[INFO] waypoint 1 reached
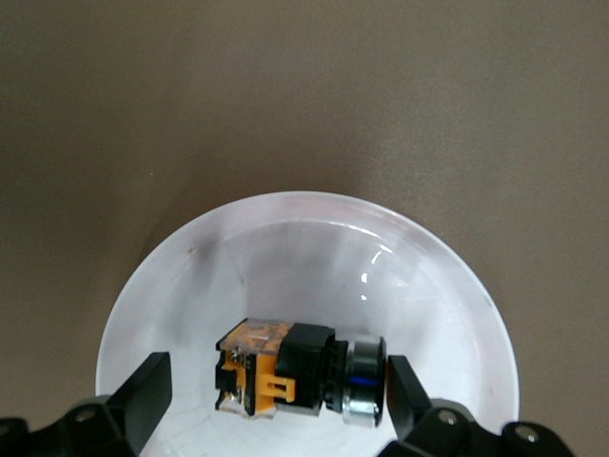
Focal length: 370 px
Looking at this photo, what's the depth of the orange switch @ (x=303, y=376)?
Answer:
139 mm
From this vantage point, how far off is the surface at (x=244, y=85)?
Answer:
168 mm
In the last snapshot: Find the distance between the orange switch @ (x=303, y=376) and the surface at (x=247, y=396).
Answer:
24 mm
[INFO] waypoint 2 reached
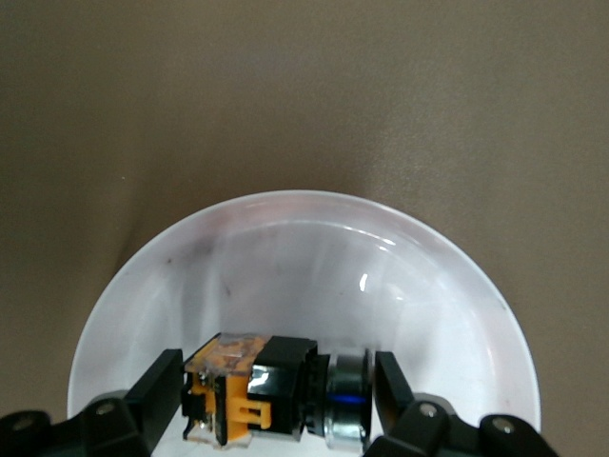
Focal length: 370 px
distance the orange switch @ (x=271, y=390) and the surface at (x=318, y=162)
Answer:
89 mm
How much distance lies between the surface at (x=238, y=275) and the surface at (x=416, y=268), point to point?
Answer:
73 mm
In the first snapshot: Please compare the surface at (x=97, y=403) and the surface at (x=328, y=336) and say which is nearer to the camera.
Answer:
The surface at (x=97, y=403)
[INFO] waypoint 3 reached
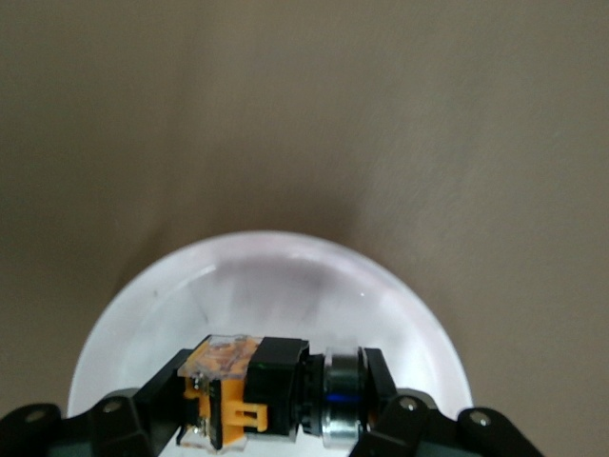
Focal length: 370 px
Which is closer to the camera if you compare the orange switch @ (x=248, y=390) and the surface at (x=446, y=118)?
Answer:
The orange switch @ (x=248, y=390)
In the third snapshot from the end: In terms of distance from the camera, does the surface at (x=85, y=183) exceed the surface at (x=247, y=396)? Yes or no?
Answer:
Yes
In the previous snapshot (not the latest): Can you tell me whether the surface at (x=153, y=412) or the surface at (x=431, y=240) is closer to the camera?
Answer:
The surface at (x=153, y=412)
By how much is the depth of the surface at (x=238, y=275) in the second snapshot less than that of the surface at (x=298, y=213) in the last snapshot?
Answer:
27 mm
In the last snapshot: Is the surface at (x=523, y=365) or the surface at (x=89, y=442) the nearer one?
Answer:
The surface at (x=89, y=442)
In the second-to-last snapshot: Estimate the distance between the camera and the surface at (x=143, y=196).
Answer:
157 mm
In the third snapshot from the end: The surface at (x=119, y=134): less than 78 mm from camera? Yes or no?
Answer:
No
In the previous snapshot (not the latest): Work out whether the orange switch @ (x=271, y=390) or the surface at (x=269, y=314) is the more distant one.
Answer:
The surface at (x=269, y=314)
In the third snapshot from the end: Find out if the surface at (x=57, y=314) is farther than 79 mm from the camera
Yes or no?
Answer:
Yes
